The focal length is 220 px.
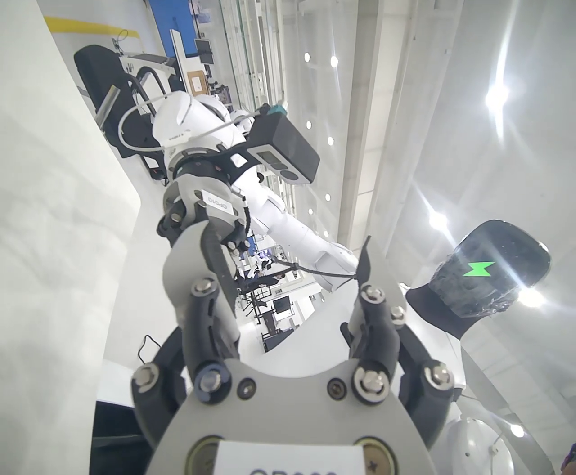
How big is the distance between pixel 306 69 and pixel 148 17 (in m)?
3.274

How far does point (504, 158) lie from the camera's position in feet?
8.330

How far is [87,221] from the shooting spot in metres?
0.355

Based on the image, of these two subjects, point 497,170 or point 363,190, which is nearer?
point 497,170

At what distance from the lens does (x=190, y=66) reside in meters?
2.006

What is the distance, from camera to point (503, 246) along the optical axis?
39.9 centimetres

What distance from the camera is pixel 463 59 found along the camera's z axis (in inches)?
98.31

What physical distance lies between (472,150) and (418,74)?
141.2 centimetres

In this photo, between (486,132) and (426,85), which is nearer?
(486,132)

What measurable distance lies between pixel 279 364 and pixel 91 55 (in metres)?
1.295

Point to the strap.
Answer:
[315,271]

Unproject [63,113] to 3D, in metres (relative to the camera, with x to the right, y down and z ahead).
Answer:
(-0.419, -0.225, 0.355)

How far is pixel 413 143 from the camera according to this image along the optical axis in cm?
355.7

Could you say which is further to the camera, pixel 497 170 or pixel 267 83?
pixel 267 83

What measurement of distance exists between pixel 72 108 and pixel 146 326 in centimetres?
173.3

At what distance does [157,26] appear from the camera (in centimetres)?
377.3

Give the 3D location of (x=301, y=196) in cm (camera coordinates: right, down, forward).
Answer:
(25.4, -127.1, 670.6)

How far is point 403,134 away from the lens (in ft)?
11.977
